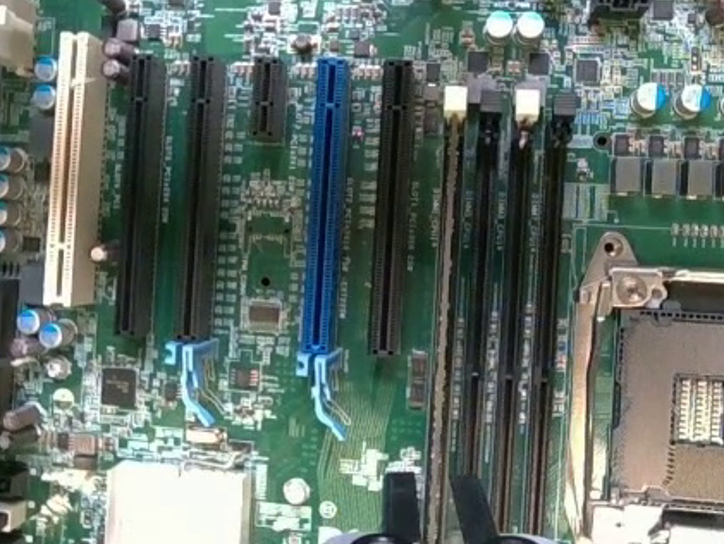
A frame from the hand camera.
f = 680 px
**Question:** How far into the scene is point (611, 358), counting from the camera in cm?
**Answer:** approx. 20.4 cm

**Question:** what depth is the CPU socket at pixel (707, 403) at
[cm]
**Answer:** approx. 20.1 cm

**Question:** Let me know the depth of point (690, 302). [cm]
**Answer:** approx. 20.1 cm

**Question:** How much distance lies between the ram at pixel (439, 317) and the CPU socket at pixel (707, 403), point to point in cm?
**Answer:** approx. 8.4 cm

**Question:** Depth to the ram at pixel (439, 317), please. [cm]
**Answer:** approx. 20.8 cm

